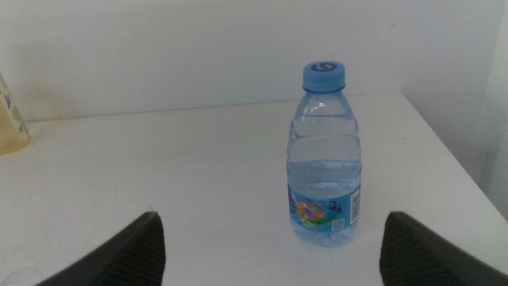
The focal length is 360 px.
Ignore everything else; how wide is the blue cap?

2.9 centimeters

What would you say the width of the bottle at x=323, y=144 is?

5.8 centimeters

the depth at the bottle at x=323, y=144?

28.0 centimeters

